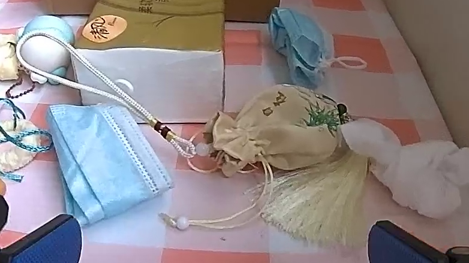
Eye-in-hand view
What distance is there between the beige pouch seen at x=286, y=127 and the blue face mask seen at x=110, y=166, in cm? 10.0
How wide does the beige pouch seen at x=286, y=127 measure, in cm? 7.7
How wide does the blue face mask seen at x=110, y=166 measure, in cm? 5.3
